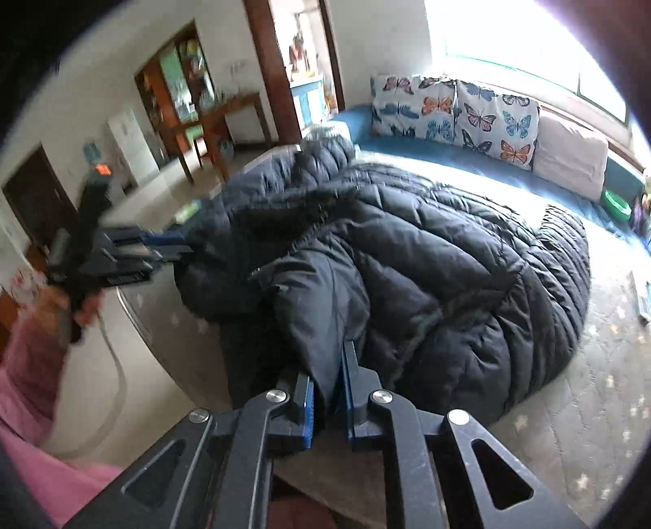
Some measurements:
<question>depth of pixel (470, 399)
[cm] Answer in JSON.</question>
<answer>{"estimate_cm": 14.2}</answer>
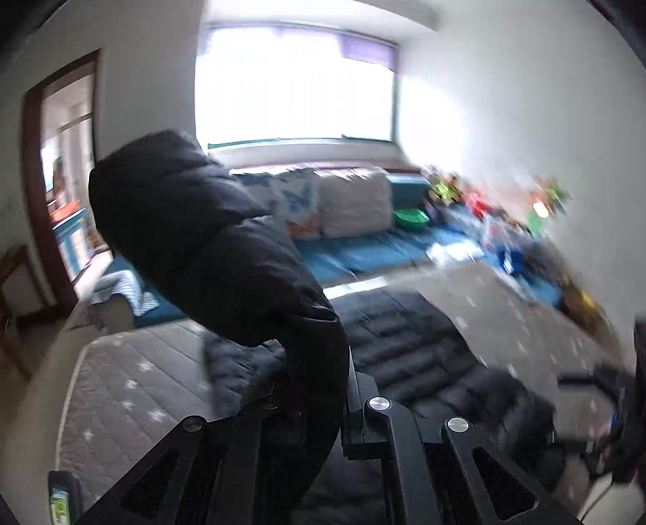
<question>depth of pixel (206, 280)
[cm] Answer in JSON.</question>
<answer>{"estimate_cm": 8.5}</answer>
